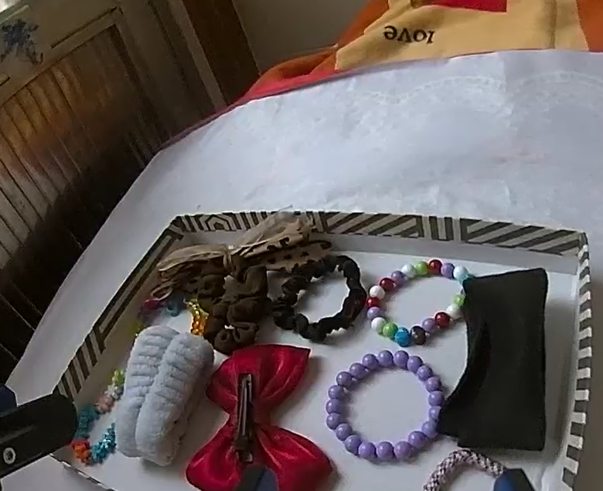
(1) The spot at pixel 341,151 and the red bow clip at 259,425: which of them is farther from the lens?
A) the red bow clip at 259,425
B) the spot at pixel 341,151
Solution: B)
(2) Estimate how far from the lens the spot at pixel 284,270 is.
A) 35 centimetres
B) 24 centimetres
C) 16 centimetres
Solution: A)
(3) How far is the spot at pixel 519,40 from where the picture was taken?
A) 19 centimetres
B) 40 centimetres
Solution: B)
(4) How far does the striped-rim tray at 580,383 lie from the point of view of this shot?
A) 37 centimetres
B) 10 centimetres
C) 19 centimetres
Solution: C)
